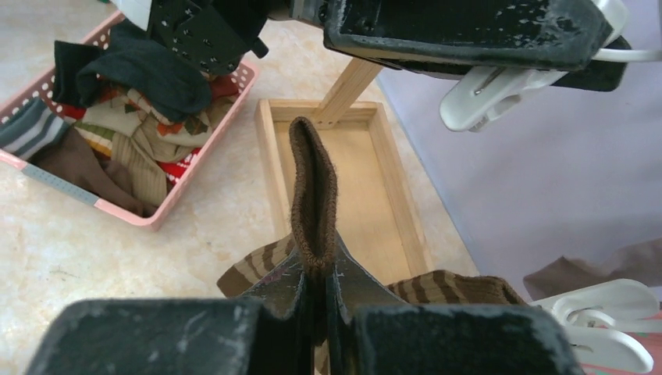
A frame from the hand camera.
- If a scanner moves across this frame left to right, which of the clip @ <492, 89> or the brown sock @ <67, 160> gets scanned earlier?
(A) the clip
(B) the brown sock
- B
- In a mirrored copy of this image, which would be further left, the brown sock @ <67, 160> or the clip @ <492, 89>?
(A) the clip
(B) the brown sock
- A
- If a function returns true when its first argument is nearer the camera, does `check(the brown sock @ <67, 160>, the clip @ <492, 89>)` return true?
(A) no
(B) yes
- A
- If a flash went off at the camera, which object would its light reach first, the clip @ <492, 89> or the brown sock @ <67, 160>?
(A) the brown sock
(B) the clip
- B
